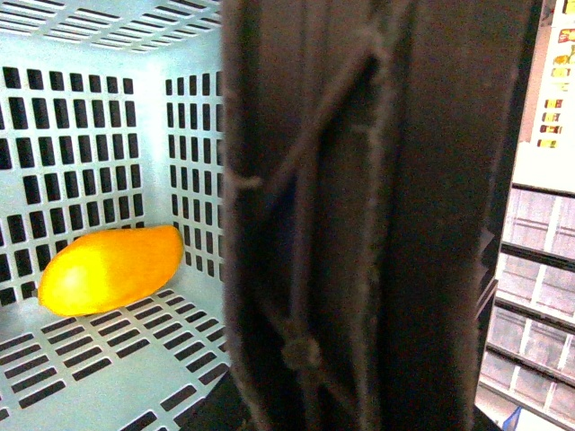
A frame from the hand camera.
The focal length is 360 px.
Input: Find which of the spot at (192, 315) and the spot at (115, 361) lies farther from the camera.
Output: the spot at (192, 315)
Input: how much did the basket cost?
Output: i can't tell what the basket cost from the photo.
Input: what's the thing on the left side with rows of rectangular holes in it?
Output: it's a pale plastic basket or crate with slotted sides.
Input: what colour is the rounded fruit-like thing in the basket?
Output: yellow-orange
